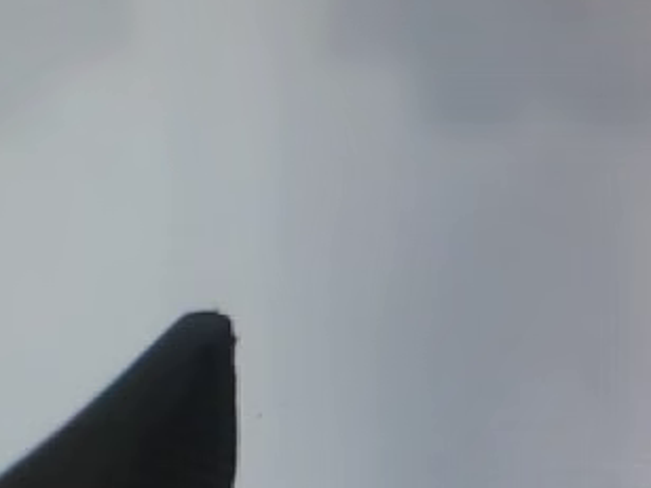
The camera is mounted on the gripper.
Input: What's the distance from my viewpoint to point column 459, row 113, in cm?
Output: 25.7 cm
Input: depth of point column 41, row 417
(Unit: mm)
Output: 255 mm
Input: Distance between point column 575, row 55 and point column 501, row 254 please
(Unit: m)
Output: 0.054 m
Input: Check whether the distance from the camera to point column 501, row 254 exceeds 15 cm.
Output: Yes
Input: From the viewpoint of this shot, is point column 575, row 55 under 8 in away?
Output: No
